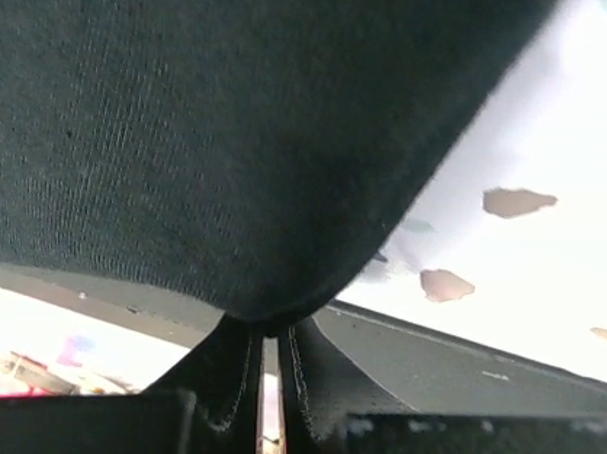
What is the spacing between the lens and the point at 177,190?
0.089 meters

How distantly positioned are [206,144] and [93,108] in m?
0.017

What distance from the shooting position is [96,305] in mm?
237

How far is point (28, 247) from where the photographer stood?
112mm

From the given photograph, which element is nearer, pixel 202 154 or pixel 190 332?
pixel 202 154

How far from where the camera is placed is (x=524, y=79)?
6.5cm

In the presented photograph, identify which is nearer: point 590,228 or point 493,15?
point 493,15

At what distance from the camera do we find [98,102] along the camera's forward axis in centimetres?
7.9

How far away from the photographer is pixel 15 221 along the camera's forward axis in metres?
0.106

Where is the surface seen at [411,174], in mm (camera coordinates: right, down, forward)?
(14, -7, 76)

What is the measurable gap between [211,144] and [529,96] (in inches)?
1.62

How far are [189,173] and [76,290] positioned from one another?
0.545 feet

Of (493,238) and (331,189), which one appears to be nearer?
(331,189)

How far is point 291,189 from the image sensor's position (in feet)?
0.268

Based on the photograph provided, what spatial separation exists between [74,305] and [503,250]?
20.0cm

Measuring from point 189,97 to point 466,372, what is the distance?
13.2cm

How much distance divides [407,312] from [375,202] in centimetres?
7.4

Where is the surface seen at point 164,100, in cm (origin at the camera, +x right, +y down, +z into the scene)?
(-1.8, -1.7, 7.5)

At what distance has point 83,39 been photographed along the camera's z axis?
7.0 centimetres

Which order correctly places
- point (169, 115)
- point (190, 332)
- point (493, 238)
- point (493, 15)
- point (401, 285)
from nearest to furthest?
point (493, 15), point (169, 115), point (493, 238), point (401, 285), point (190, 332)

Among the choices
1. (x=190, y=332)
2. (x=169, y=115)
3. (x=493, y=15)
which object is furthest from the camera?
(x=190, y=332)

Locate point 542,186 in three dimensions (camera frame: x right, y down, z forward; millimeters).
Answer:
(34, -6, 83)

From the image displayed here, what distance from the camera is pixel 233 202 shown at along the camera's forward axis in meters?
0.088
